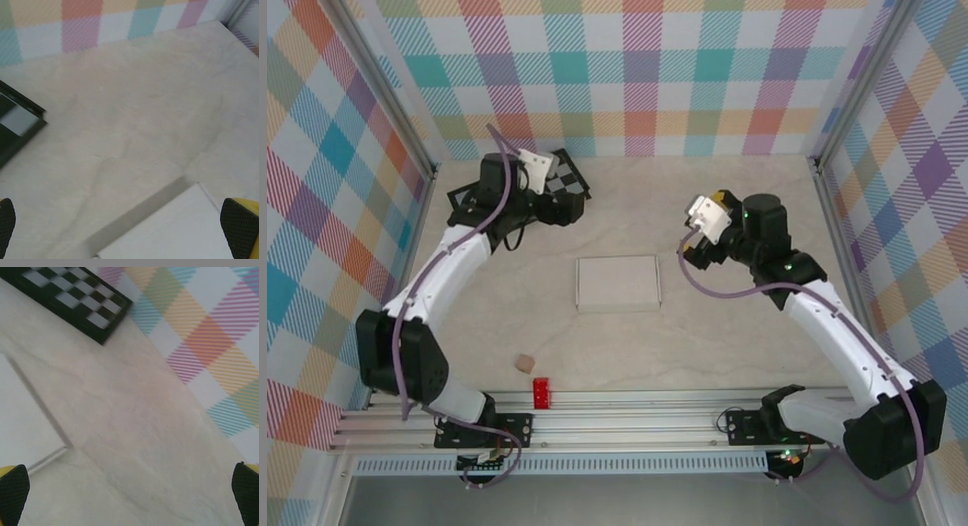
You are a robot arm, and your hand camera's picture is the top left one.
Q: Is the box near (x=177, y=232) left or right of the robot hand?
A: right
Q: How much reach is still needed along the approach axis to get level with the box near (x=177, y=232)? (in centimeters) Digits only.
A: 15.7
